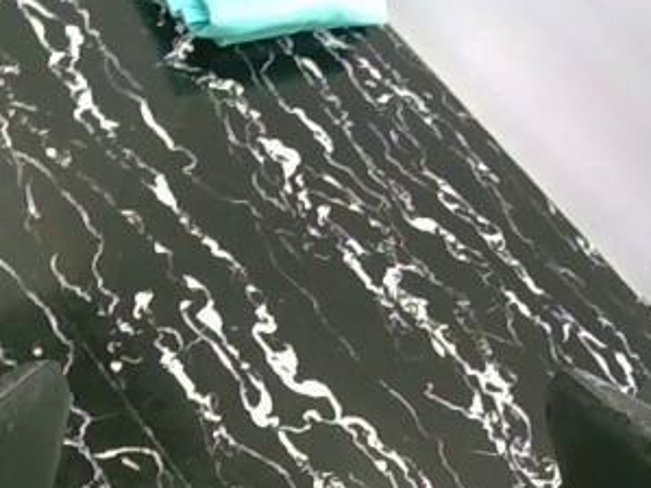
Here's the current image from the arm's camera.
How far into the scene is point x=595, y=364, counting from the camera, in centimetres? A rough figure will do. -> 75 centimetres
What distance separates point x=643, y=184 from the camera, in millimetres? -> 869 millimetres
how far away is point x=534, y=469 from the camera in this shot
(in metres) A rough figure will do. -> 0.65 metres
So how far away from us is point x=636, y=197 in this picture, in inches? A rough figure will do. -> 35 inches
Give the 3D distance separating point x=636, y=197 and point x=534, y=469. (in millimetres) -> 357 millimetres
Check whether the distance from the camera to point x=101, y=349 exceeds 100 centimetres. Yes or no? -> no
